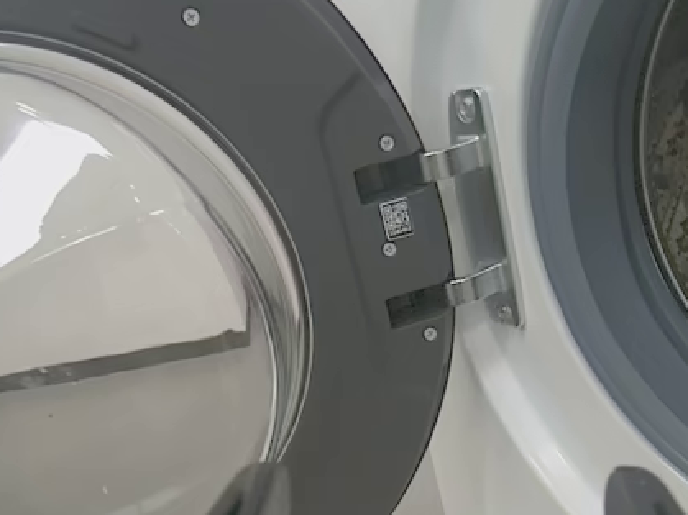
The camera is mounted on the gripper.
Q1. 300 millimetres — is point (188, 412) closer than that to the camera?
1) Yes 2) No
A1. 2) No

Q2. What is the depth value of point (608, 323)?
1) 442 millimetres 2) 315 millimetres 3) 870 millimetres 4) 620 millimetres
A2. 1) 442 millimetres

Q3. If I'm looking through this camera, how far away is point (389, 118)?
1) 258 millimetres 2) 458 millimetres
A3. 2) 458 millimetres

Q4. How far is point (380, 72) from me, looking through this camera?
1) 464 millimetres 2) 237 millimetres
A4. 1) 464 millimetres

Q5. Point (212, 166) — depth?
1) 172 millimetres 2) 273 millimetres 3) 108 millimetres 4) 434 millimetres
A5. 4) 434 millimetres

Q6. Point (613, 110) — depth?
1) 701 millimetres 2) 448 millimetres 3) 1096 millimetres
A6. 2) 448 millimetres

Q7. what depth is point (587, 268) at
1) 58 millimetres 2) 444 millimetres 3) 225 millimetres 4) 114 millimetres
A7. 2) 444 millimetres

